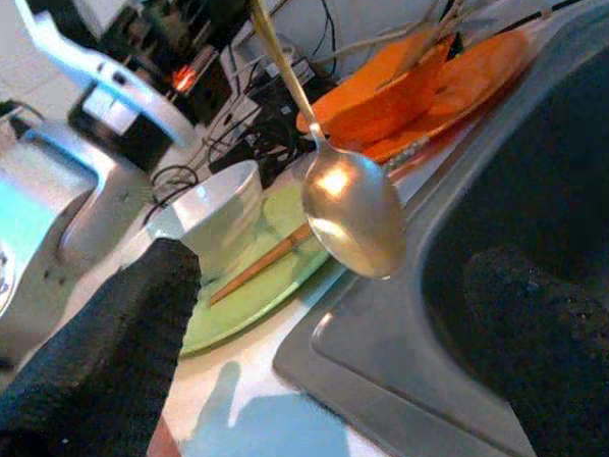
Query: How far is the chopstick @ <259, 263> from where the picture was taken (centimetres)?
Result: 35.0
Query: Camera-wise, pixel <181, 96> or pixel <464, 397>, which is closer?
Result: pixel <464, 397>
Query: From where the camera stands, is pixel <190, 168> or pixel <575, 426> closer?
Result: pixel <575, 426>
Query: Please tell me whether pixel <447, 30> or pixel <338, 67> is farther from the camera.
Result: pixel <338, 67>
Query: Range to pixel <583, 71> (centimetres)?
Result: 31.8
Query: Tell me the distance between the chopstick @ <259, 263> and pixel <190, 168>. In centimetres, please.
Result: 45.3
